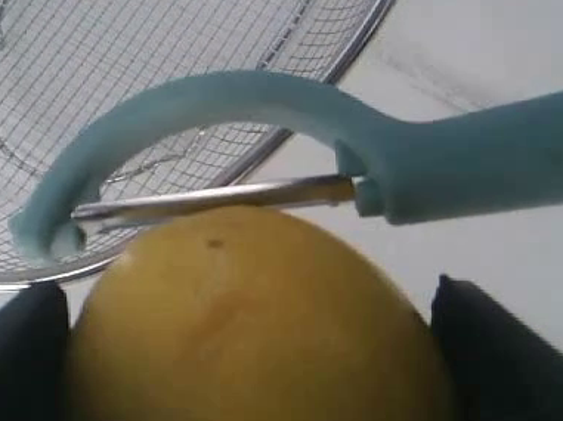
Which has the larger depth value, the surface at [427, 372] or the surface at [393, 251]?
the surface at [393, 251]

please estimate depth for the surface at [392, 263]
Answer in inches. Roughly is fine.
around 11 in

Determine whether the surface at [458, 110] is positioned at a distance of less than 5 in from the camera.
no

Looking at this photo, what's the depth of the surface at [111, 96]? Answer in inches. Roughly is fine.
around 12 in

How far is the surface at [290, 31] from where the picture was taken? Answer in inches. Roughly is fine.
around 12 in

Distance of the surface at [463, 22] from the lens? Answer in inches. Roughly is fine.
around 12 in

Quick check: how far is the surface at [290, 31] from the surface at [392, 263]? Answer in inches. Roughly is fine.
around 4 in

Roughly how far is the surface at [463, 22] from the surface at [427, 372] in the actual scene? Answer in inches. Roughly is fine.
around 9 in

